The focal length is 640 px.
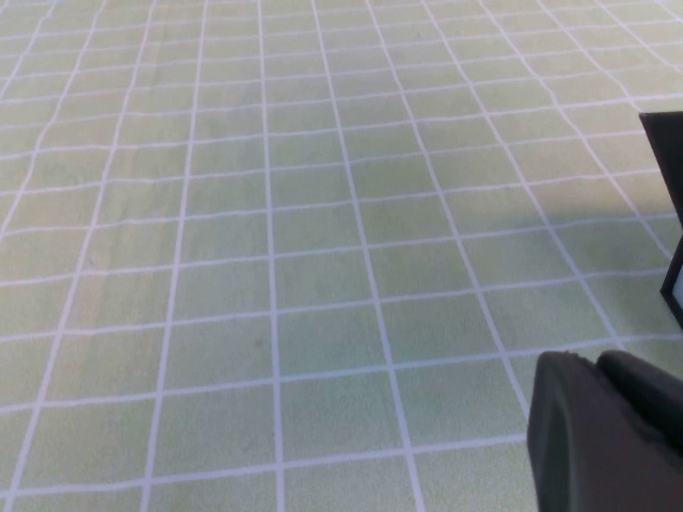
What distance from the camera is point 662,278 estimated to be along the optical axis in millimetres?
313

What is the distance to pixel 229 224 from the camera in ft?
1.18

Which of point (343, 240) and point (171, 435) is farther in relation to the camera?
point (343, 240)

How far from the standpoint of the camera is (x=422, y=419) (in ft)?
0.85

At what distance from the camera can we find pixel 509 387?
0.884 ft

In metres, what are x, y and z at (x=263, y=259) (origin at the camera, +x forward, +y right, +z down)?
(0.336, -0.039, -0.003)

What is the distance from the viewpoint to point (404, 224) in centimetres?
35.2

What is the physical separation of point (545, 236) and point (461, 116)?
13.0 cm

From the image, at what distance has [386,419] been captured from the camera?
260 mm

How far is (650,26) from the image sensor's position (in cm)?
52.8

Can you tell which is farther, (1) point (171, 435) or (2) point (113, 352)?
(2) point (113, 352)

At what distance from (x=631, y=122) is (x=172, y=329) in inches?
12.48

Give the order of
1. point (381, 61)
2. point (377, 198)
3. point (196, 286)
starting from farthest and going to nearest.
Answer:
point (381, 61) > point (377, 198) > point (196, 286)

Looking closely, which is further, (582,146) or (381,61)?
(381,61)

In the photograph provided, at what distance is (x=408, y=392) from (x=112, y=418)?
12.2 cm

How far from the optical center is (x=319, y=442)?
0.25m

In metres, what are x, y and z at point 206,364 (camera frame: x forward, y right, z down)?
(0.285, -0.058, 0.044)

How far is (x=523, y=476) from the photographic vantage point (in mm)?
240

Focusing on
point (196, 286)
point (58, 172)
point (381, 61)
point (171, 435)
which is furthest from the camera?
point (381, 61)

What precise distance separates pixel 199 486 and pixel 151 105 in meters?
0.31

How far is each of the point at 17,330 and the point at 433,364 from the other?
0.639 feet

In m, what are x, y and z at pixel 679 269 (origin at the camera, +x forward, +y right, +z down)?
(0.292, 0.154, 0.002)

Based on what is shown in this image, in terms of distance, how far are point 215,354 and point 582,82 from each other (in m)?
0.33
